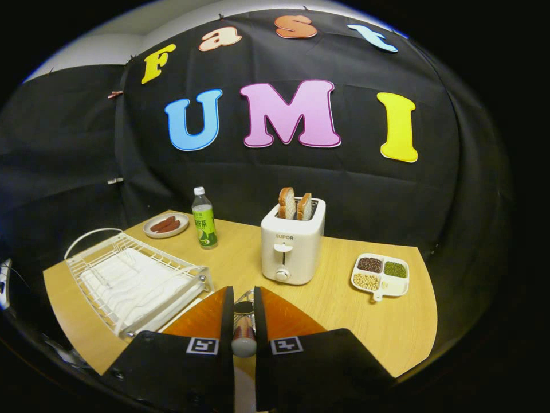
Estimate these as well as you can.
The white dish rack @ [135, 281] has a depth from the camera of 13.4in.
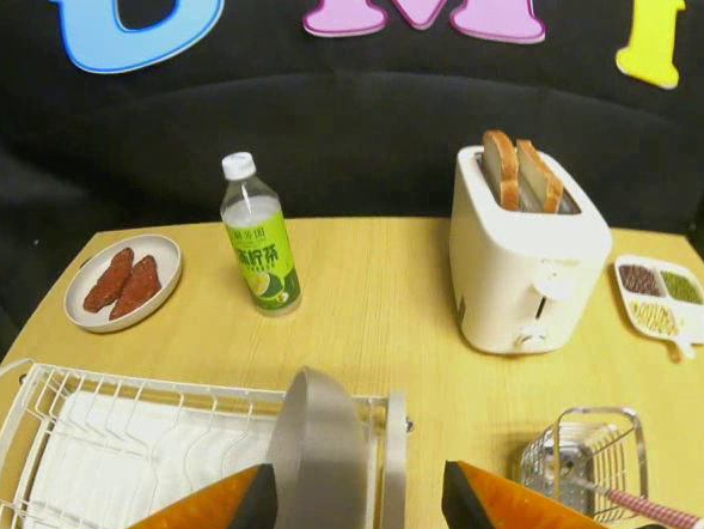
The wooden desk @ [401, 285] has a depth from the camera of 19.0in.
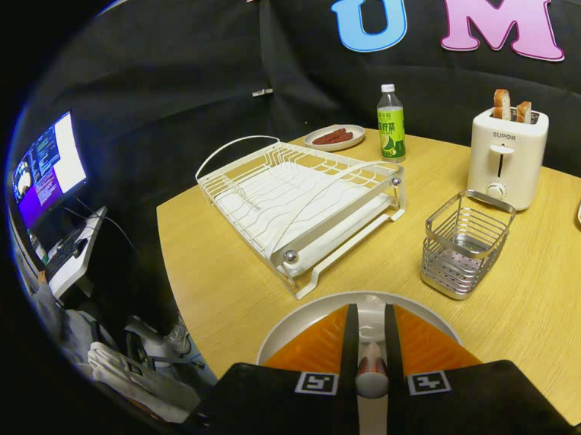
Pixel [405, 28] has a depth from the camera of 18.5in.
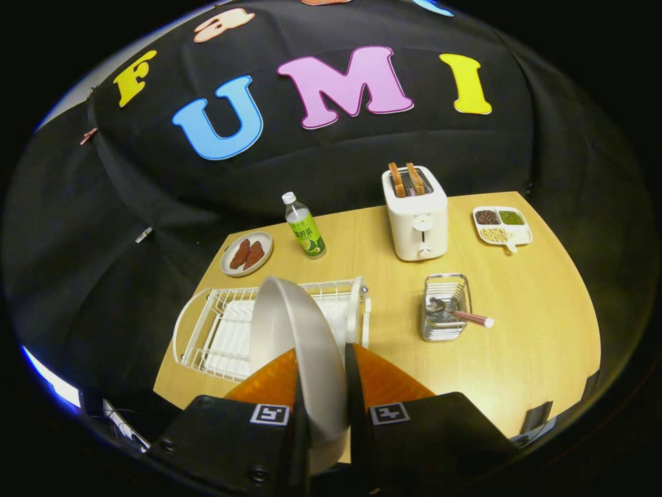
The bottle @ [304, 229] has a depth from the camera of 20.6in.
